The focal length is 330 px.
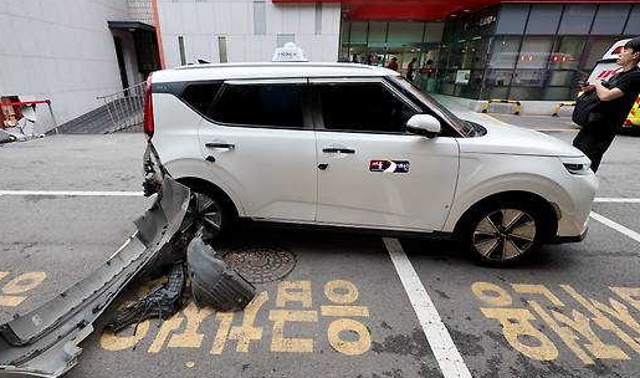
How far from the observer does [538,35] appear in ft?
46.5

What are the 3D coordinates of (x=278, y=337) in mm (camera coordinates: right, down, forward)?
(-320, 1130, 2486)

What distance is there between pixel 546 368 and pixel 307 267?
1.98 m

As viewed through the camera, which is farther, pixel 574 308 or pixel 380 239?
pixel 380 239

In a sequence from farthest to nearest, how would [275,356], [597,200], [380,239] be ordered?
[597,200]
[380,239]
[275,356]

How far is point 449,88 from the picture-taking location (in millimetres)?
18394

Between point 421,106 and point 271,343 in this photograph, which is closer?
point 271,343

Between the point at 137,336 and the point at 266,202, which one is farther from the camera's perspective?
the point at 266,202

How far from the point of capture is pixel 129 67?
1684cm

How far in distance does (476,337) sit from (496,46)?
14.8m

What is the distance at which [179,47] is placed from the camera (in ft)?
47.0

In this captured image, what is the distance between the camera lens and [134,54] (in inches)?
680

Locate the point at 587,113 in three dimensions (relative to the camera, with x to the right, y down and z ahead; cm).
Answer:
(339, -96, 456)

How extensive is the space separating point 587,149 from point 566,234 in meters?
1.90

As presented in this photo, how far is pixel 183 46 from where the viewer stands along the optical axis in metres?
14.3

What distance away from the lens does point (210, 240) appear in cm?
362

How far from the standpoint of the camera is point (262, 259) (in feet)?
11.3

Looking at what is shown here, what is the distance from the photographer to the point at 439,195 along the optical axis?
10.6 ft

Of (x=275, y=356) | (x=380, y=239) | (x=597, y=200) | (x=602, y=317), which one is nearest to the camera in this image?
(x=275, y=356)

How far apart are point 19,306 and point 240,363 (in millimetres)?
2036

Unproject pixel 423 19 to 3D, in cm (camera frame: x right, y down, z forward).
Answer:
(523, -874, 1773)

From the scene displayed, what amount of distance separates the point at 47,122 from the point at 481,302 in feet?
44.8

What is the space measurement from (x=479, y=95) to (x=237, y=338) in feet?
50.9
